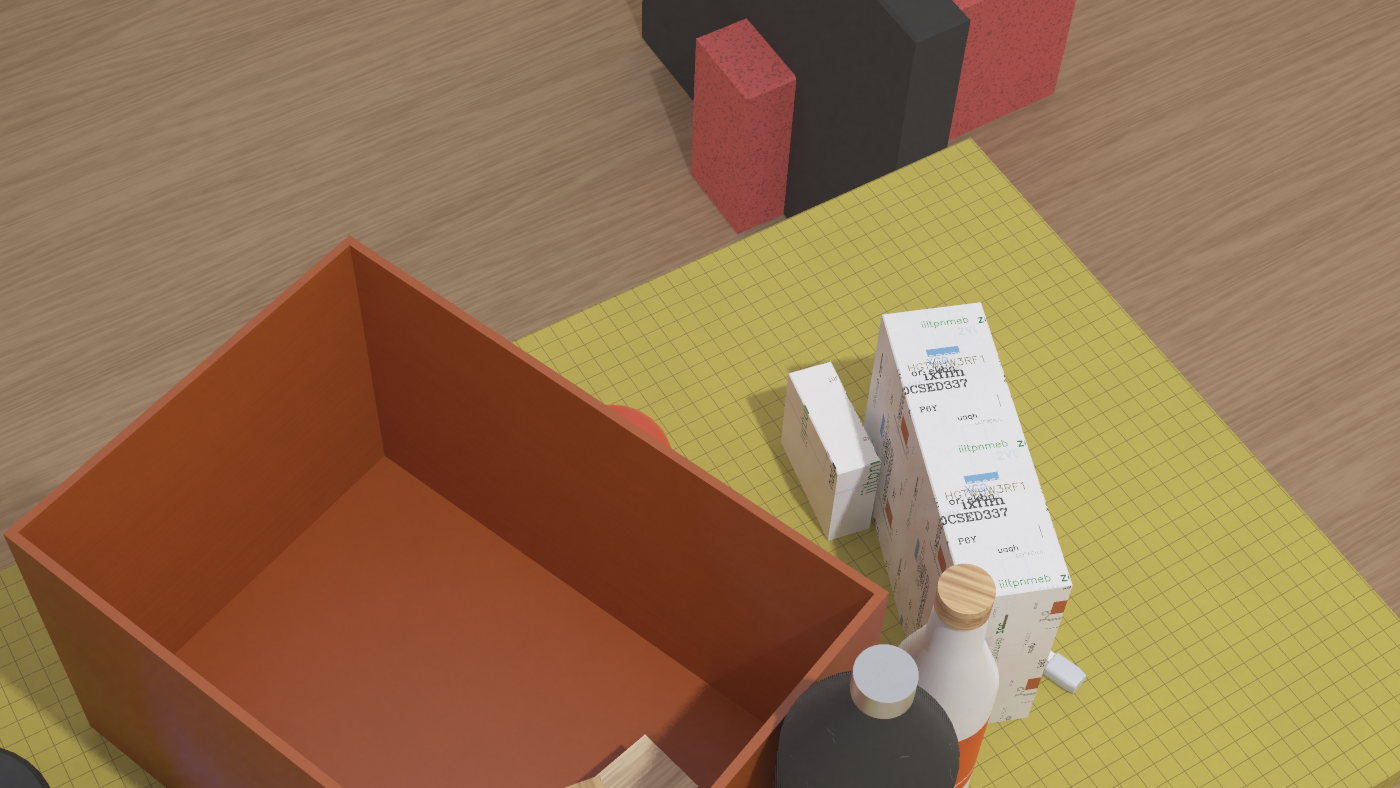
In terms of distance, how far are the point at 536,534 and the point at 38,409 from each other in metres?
1.393

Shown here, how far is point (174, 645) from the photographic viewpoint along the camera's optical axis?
4.236 ft

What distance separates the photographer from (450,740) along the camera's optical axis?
49.94 inches

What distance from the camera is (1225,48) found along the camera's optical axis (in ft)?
9.629

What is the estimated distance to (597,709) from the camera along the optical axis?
128.3 centimetres

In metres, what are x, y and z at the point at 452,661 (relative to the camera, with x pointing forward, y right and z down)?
(1.300, -0.153, 0.165)

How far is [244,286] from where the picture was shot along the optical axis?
263.9 cm

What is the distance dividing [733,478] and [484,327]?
27.0 cm

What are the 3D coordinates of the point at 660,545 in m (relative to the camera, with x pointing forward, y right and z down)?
(1.210, -0.023, 0.087)

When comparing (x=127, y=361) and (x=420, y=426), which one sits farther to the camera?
(x=127, y=361)

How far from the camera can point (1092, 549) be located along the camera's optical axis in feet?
4.476

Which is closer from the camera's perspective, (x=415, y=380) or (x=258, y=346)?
(x=258, y=346)

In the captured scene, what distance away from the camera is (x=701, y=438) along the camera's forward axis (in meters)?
1.406

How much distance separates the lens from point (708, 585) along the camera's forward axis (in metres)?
1.204

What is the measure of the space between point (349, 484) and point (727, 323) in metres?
0.286

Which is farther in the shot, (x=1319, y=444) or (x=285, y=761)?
(x=1319, y=444)

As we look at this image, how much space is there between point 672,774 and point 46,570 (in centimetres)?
37.0
